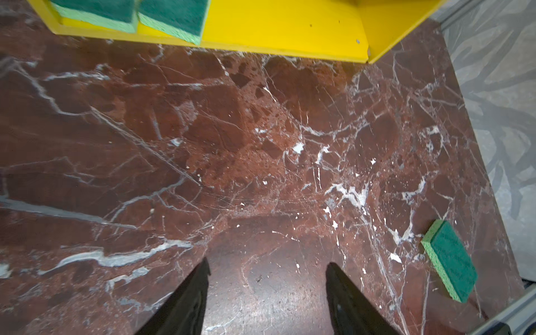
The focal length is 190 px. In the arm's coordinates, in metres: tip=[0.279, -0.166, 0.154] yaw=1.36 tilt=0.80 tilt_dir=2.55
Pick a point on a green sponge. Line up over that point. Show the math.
Green sponge: pixel (444, 247)
Where the gripper would land: (220, 244)
Gap right in the picture ≈ 0.396 m
Gap up in the picture ≈ -0.021 m
Picture right, in the arm's axes = (cos(yaw), sin(yaw)) = (cos(1.36), sin(1.36)) = (0.209, 0.978)
Picture up, in the arm's axes = (-sin(yaw), cos(yaw)) = (-0.978, 0.209)
Move = gap right · picture right + gap up · picture up = 0.396 · (0.209, 0.978) + (-0.021) · (-0.978, 0.209) = (0.103, 0.383) m
Goal = tip + move = (0.279, -0.166) + (0.103, 0.383) = (0.382, 0.217) m
Distance to move = √(0.103² + 0.383²) = 0.397 m
Already lined up (within 0.02 m)? 0.397 ≥ 0.02, so no
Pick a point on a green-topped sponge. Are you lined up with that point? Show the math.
Green-topped sponge: pixel (112, 14)
Where the gripper would land: (220, 244)
Gap right in the picture ≈ -0.136 m
Gap up in the picture ≈ 0.233 m
Picture right, in the arm's axes = (cos(yaw), sin(yaw)) = (cos(1.36), sin(1.36)) = (0.209, 0.978)
Picture up, in the arm's axes = (-sin(yaw), cos(yaw)) = (-0.978, 0.209)
Move = gap right · picture right + gap up · picture up = -0.136 · (0.209, 0.978) + 0.233 · (-0.978, 0.209) = (-0.256, -0.084) m
Goal = tip + move = (0.279, -0.166) + (-0.256, -0.084) = (0.023, -0.250) m
Distance to move = √((-0.256)² + (-0.084)²) = 0.269 m
Lined up (within 0.02 m)? 0.269 ≥ 0.02, so no
